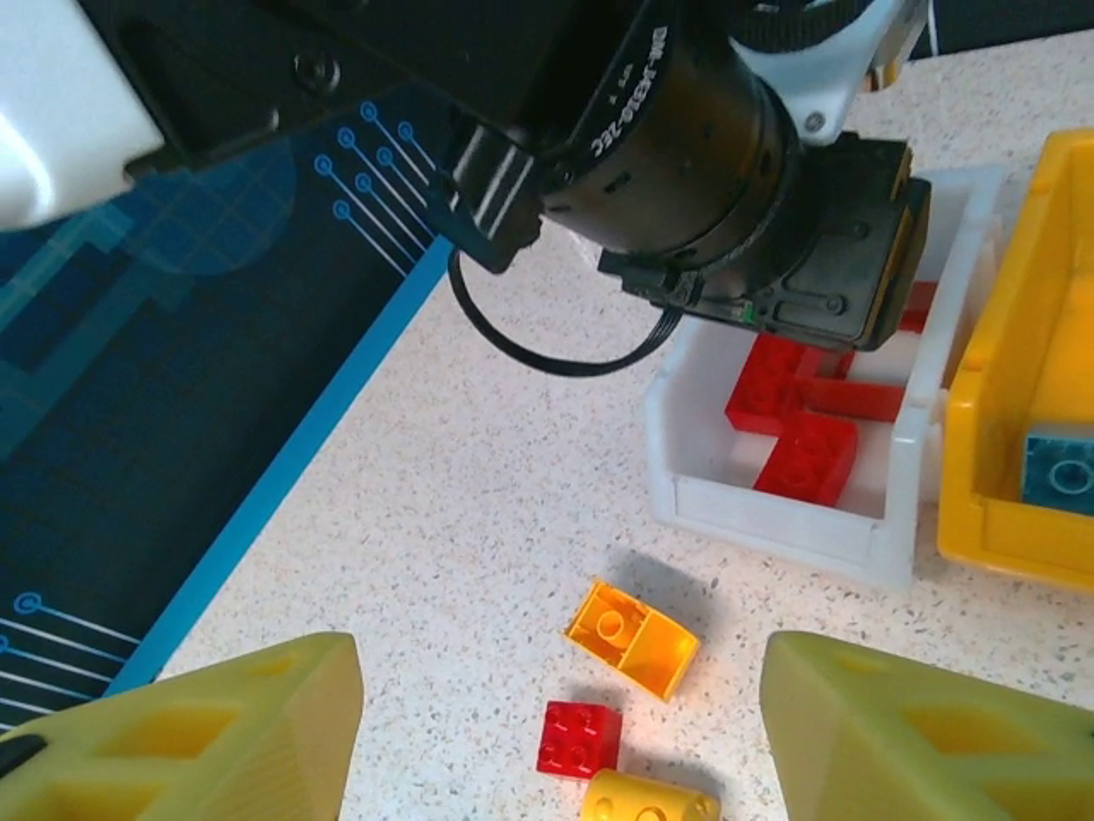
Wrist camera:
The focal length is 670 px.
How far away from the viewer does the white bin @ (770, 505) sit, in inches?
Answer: 11.4 in
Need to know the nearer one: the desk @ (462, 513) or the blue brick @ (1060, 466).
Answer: the blue brick
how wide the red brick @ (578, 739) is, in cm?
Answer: 3.6 cm
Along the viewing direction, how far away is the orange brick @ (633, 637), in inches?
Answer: 11.9 in
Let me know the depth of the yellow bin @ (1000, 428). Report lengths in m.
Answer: 0.263 m
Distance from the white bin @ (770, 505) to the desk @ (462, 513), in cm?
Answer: 22.6 cm
